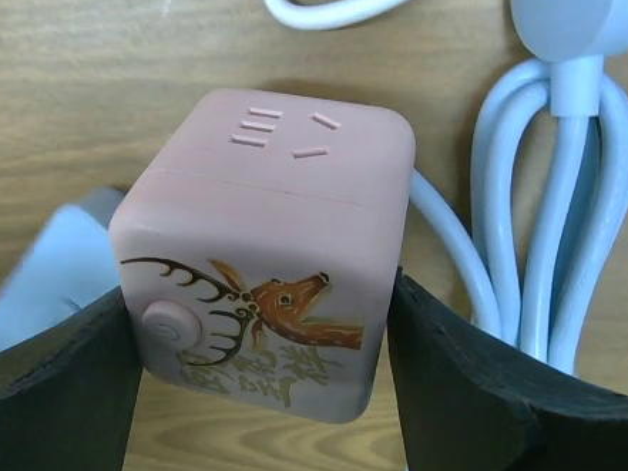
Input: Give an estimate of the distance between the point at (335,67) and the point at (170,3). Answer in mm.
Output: About 54 mm.
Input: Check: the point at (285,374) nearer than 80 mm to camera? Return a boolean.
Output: False
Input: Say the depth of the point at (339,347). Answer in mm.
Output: About 115 mm.
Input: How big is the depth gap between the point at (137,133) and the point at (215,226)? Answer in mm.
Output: About 80 mm.
